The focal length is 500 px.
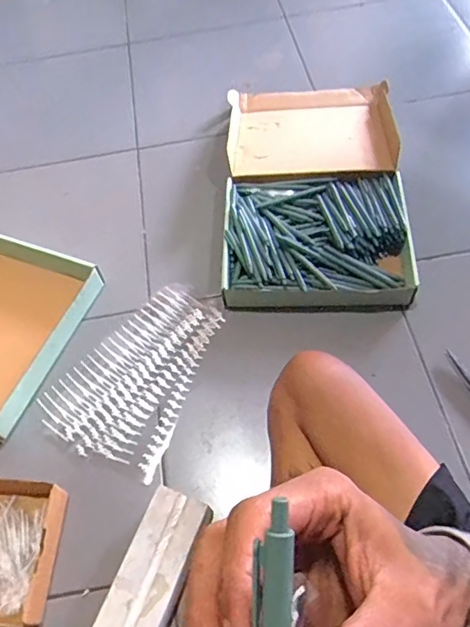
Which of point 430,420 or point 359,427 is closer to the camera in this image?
point 359,427

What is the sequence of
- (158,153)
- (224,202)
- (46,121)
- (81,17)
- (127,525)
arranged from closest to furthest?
(127,525) < (224,202) < (158,153) < (46,121) < (81,17)

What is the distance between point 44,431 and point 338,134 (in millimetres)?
727

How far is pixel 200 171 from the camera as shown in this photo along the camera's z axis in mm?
927

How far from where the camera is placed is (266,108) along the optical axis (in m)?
1.043

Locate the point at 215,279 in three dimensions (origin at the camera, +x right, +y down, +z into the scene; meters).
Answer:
(-0.033, -0.056, 0.836)

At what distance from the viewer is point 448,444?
68.5 centimetres

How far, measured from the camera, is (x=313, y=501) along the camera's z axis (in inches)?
8.19

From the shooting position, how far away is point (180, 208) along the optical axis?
3.013ft

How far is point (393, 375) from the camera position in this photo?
738mm

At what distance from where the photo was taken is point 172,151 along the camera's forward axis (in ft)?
3.201

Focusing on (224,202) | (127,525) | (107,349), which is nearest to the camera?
(127,525)

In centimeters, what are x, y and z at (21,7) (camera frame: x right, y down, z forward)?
(-56.5, -81.2, 132.5)

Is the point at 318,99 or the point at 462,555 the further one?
the point at 318,99

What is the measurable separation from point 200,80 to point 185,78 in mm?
37

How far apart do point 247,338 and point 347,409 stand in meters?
0.252

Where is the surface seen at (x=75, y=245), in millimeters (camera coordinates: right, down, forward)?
(-302, -128, 946)

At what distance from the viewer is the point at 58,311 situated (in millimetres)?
849

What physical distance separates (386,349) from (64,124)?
34.47 inches

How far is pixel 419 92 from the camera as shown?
107.9 cm

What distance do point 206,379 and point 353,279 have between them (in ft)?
0.907

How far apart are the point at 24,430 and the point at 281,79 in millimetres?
847

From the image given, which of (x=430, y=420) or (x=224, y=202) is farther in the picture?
(x=224, y=202)
